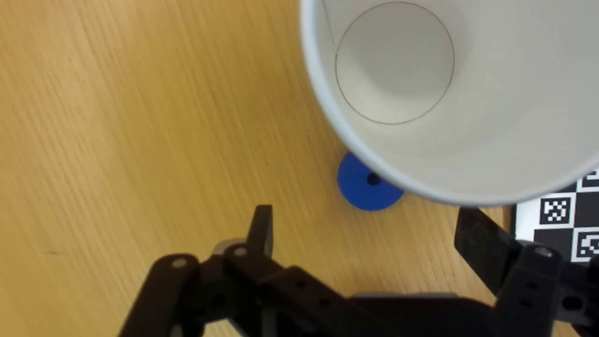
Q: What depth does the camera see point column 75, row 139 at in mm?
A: 196 millimetres
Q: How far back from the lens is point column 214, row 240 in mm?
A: 203 millimetres
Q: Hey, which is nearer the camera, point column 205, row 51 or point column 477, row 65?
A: point column 477, row 65
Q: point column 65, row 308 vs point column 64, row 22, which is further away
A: point column 65, row 308
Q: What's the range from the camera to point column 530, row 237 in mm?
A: 189 millimetres
